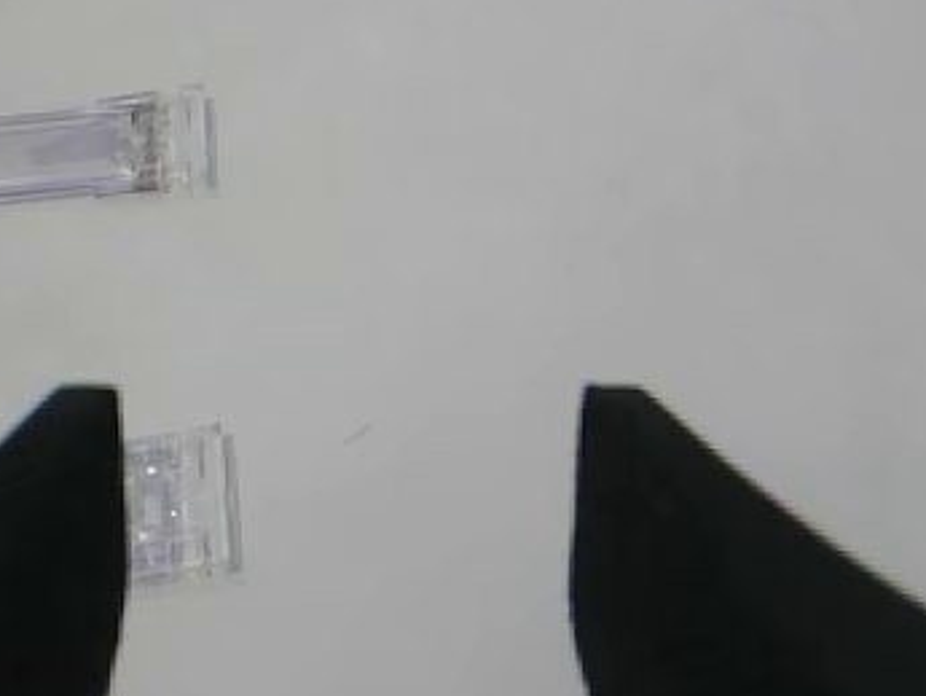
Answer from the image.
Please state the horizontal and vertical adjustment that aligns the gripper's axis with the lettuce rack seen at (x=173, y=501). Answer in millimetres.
It's 45 millimetres left and 133 millimetres down in the gripper's frame.
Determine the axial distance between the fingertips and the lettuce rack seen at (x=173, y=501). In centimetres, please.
Something like 18.8 centimetres.
